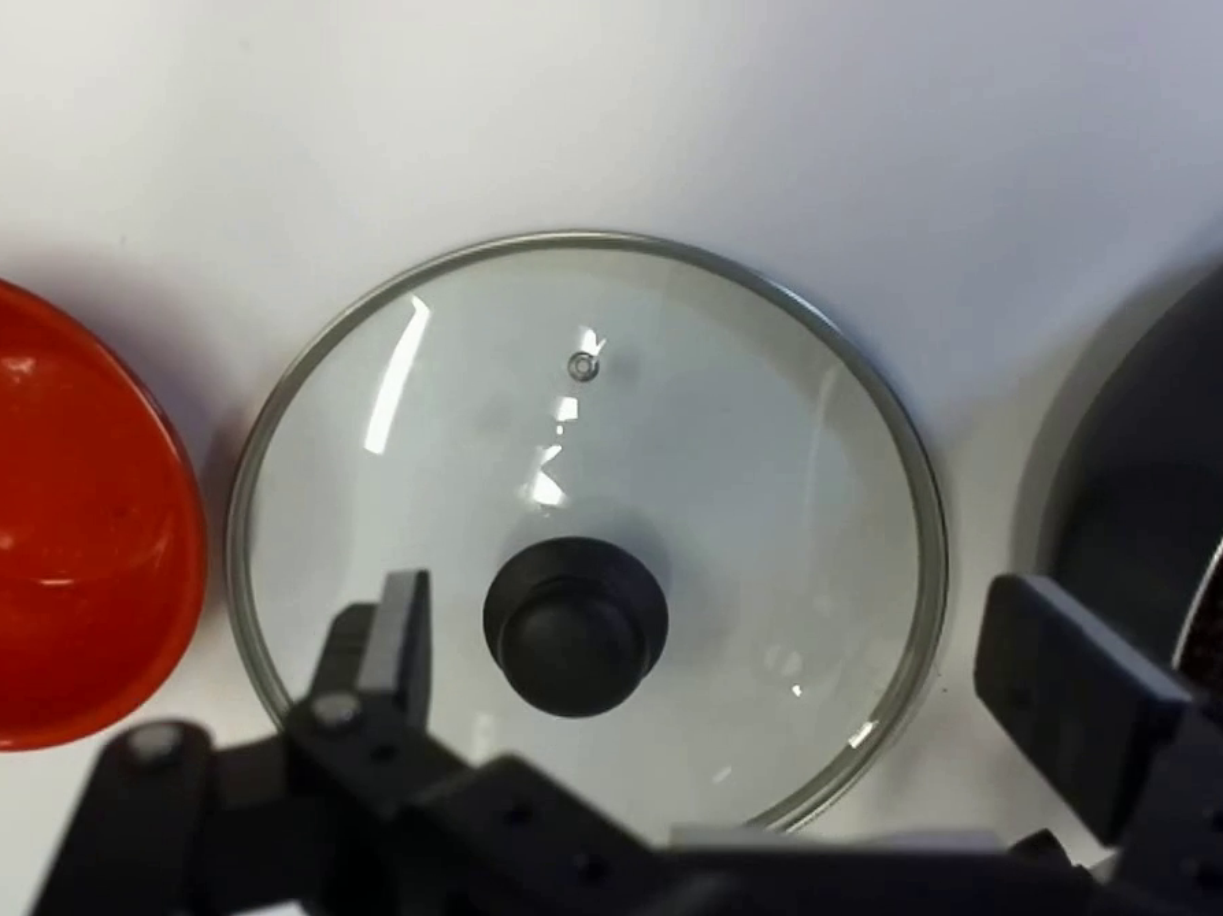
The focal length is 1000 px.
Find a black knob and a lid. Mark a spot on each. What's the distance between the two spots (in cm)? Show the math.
Black knob: pixel (575, 618), depth ~ 30.5 cm
Lid: pixel (582, 426), depth ~ 34.0 cm
Difference across the image ~ 6.1 cm
Depth difference = 34.0 - 30.5 = 3.5 cm
Distance = sqrt(difference across the image**2 + depth difference**2) = sqrt(6.1**2 + 3.5**2) = 7.0 cm
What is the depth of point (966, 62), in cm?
29.6
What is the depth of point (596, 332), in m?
0.33
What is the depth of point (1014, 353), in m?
0.32
